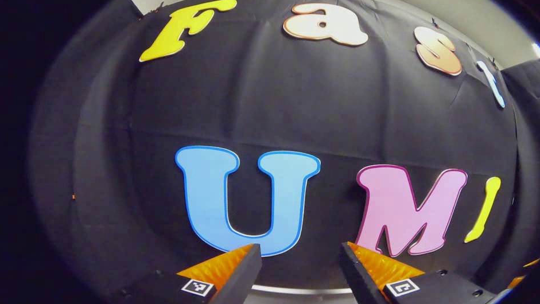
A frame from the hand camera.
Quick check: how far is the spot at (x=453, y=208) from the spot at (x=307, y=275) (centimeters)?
Roughly 47.5 cm

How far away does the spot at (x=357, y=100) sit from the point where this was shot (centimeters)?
Roughly 35.1 cm

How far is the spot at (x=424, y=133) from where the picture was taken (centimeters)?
Roughly 32.1 cm

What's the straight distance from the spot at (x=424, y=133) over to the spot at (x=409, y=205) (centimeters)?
Roughly 20.3 cm

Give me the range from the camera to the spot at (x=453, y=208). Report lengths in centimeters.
Roughly 29.5 cm

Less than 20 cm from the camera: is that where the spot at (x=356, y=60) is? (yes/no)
No

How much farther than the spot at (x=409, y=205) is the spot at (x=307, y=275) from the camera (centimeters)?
Roughly 5.6 cm

